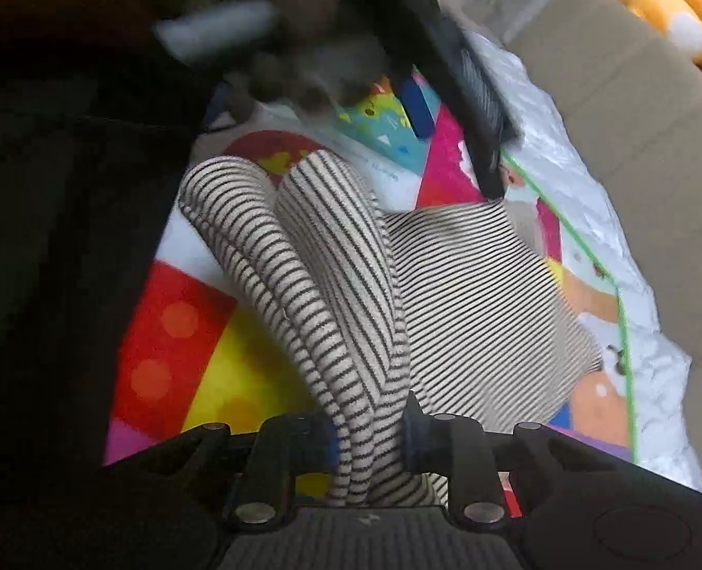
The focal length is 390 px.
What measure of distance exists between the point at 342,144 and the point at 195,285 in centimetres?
18.8

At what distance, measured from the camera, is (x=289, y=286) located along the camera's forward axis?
109 millimetres

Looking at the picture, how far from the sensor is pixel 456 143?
1.381ft

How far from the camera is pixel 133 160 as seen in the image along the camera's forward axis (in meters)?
0.23

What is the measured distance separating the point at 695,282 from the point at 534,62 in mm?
622

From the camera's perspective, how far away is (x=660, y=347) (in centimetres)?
42.0

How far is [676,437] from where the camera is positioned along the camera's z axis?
1.189 feet

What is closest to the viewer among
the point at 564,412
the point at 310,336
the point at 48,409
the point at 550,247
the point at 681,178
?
the point at 310,336

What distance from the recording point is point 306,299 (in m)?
0.11

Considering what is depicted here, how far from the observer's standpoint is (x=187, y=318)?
0.21 meters

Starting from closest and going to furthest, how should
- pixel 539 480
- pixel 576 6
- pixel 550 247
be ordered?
pixel 539 480 → pixel 550 247 → pixel 576 6

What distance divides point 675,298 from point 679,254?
0.236 ft

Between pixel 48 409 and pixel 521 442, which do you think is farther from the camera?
pixel 48 409

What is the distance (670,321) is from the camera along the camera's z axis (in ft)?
1.51

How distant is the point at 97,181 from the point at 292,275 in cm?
19.0

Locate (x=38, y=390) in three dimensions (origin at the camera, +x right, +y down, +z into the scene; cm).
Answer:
(-16.1, 5.1, 14.6)

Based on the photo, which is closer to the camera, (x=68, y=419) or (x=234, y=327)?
(x=68, y=419)

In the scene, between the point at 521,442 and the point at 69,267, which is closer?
the point at 521,442

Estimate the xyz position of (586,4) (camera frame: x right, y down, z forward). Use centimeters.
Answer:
(52.8, -66.5, 60.3)

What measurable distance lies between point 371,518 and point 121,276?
202 mm

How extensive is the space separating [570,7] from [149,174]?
970 millimetres

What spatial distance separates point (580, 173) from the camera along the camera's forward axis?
1.869 feet

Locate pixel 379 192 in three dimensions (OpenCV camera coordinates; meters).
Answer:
(0.023, -0.078, 0.321)
